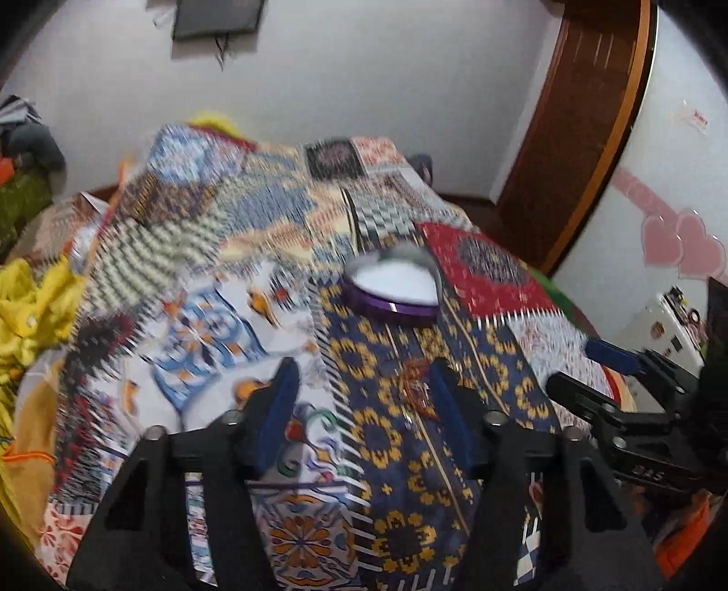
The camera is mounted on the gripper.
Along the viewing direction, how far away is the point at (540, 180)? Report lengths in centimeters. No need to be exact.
153 cm

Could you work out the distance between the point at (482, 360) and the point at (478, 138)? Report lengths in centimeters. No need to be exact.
192 cm

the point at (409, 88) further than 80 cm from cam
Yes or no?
yes

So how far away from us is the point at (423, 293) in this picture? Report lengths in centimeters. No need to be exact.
27 cm

